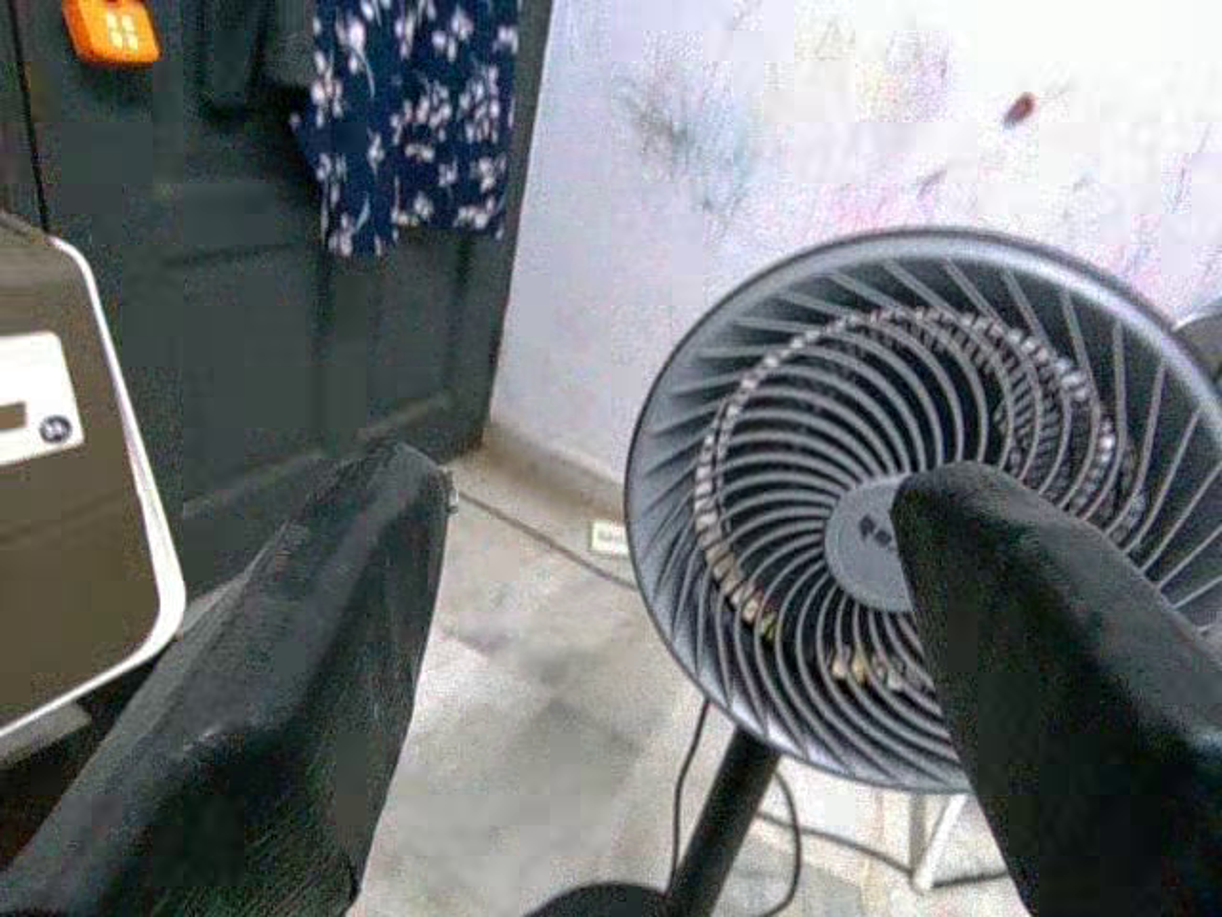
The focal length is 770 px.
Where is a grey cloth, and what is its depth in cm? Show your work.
Position in the image: (256, 39)
Edges: (205, 55), (312, 55)
Size in pixels = 312 − 205 = 107 px
Real size ≈ 11.2 cm
Distance = focal length × real size ÷ size in pixels = 770 × 11.2 ÷ 107 = 80.6 cm
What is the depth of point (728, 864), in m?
0.65
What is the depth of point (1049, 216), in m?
1.09
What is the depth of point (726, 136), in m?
1.24
